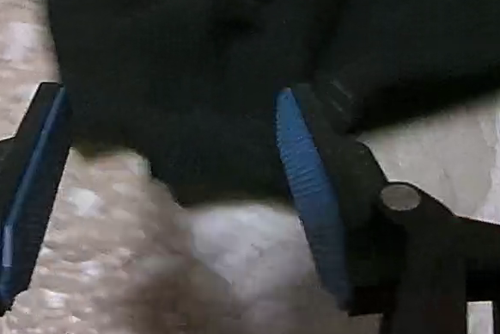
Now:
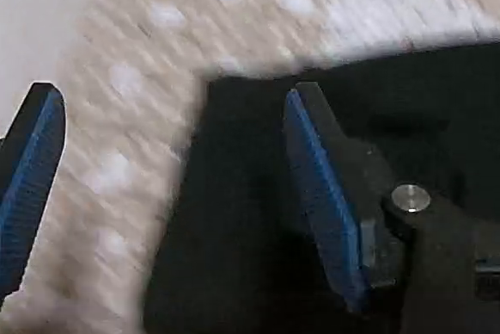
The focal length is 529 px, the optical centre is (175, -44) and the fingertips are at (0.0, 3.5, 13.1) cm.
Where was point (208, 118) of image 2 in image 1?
out of view
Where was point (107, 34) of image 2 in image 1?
out of view
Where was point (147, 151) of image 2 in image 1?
[34, 9]
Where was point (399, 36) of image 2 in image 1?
out of view
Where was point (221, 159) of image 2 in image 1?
out of view
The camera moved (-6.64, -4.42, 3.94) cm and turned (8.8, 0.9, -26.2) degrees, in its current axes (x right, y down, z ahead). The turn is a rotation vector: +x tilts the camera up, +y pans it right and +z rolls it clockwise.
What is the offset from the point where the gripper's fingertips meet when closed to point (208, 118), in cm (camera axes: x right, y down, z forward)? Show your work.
In image 1: out of view, so can't triangulate
Depth ≈ 16.9 cm
Right of the camera = (x - centre x) · depth / focal length = (208 - 175) · 16.9 / 529 = 1.1 cm
Down from the camera = (y - centre y) · depth / focal length = (118 - (-44)) · 16.9 / 529 = 5.2 cm
Offset = (right, down, depth) - fingertips = (1.1, 5.2, 16.9) - (0.0, 3.5, 13.1) = (1.1, 1.7, 3.8) cm
Between the fingers? no
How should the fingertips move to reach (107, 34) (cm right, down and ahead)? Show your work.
In image 1: out of view, so can't triangulate
Depth ≈ 20.9 cm
Right of the camera = (x - centre x) · depth / focal length = (107 - 175) · 20.9 / 529 = -2.7 cm
Down from the camera = (y - centre y) · depth / focal length = (34 - (-44)) · 20.9 / 529 = 3.1 cm
Offset = (right, down, depth) - fingertips = (-2.7, 3.1, 20.9) - (0.0, 3.5, 13.1) = (-2.7, -0.4, 7.8) cm
Between the fingers? no
